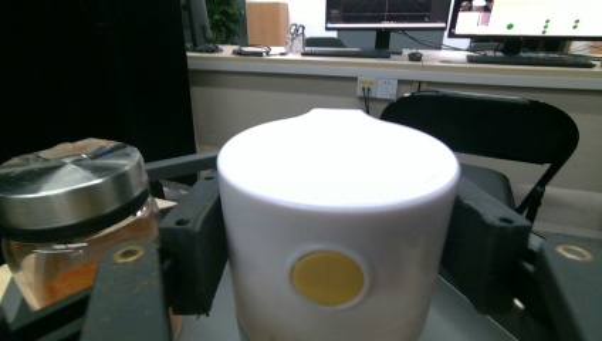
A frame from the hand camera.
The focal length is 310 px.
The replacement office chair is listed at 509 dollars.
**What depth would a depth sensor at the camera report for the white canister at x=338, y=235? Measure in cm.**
5.9

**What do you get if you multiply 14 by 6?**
It's 84.

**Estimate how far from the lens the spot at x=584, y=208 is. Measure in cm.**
130.3

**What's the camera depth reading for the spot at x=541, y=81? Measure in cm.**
119.2

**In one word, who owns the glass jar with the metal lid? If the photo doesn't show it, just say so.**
Unknown

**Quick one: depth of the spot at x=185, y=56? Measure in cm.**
129.7

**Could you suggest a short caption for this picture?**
Gripper holding a white container in an office

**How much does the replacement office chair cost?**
509 dollars

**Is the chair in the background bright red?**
No, it's black.

